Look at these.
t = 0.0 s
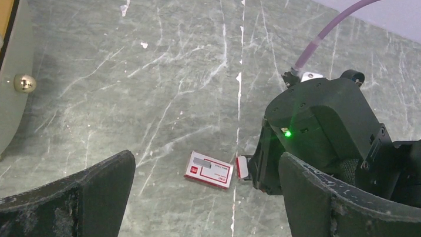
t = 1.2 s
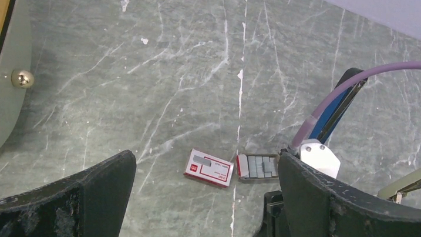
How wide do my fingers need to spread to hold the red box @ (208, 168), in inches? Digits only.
1.4
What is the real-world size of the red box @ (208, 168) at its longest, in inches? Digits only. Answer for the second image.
2.7
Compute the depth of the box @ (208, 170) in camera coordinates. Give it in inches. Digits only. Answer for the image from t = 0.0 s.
14.9
